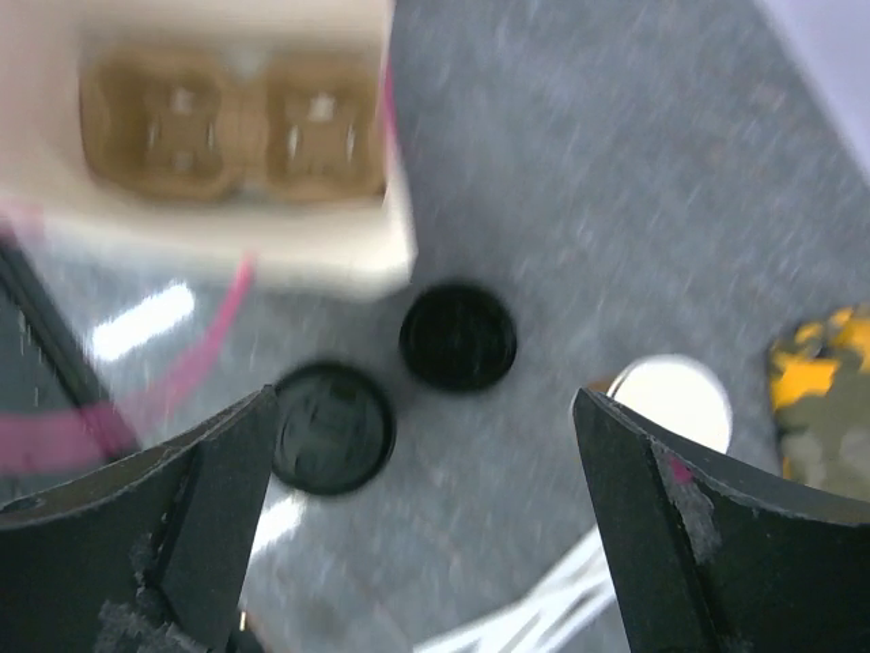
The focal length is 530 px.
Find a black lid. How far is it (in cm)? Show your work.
Position in the image: (457, 340)
Opposite edges: (400, 336), (515, 336)
Apparent size = 515 − 400 = 115 px
True size ≈ 9.1 cm
Distance from the camera = focal length × true size ÷ apparent size = 530 × 9.1 ÷ 115 = 41.9 cm
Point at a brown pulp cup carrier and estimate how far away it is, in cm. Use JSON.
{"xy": [321, 105], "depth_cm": 40.5}
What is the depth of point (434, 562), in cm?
43.1
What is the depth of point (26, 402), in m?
0.40
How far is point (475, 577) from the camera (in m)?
0.43
